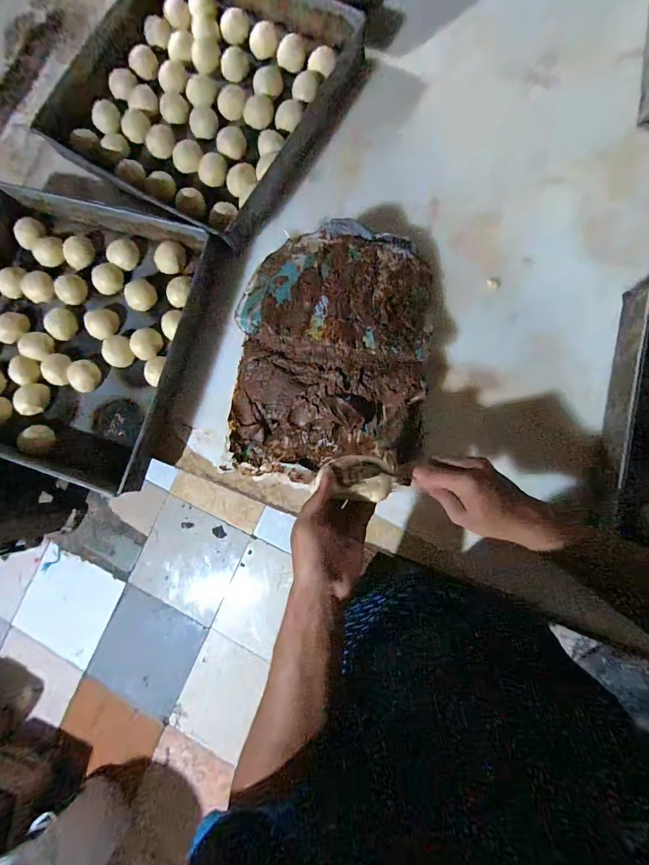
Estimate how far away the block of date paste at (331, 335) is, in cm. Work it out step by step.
Endpoints: (331, 220), (330, 462)
Real size ≈ 34.3 cm
Apparent size = √((331 - 330)² + (462 - 220)²) = 242 px
Focal length ≈ 360 px
Distance = focal length · real size / apparent size = 360 · 34.3 / 242 = 51.0 cm
